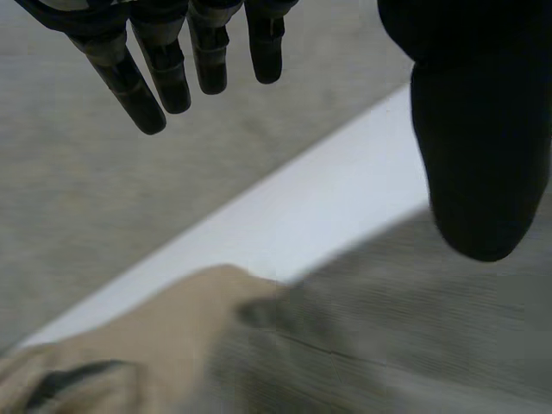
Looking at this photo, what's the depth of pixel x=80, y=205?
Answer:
56.1 centimetres.
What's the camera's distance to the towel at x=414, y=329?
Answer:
23.6 centimetres.
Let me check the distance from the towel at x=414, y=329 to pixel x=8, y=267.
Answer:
60.6 centimetres.
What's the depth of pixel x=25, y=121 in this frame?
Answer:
50.3 centimetres.
